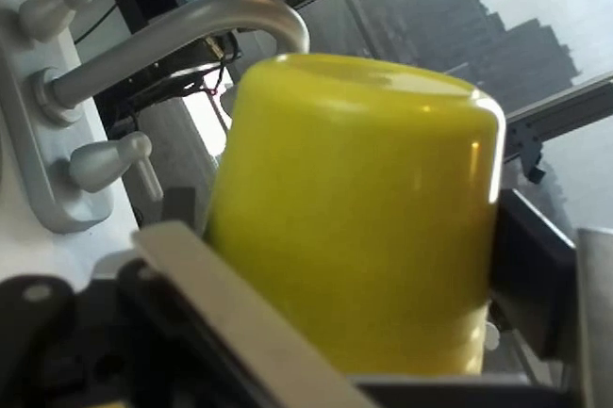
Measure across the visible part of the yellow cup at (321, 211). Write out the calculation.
Actual span ≈ 5.5 cm
Edge pixels: (211, 200), (493, 229)
Apparent span = sqrt((493 - 211)^2 + (229 - 200)^2) = 283 px
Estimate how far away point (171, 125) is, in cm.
284.9
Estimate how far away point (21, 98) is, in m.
0.387
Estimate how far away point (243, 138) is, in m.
0.134
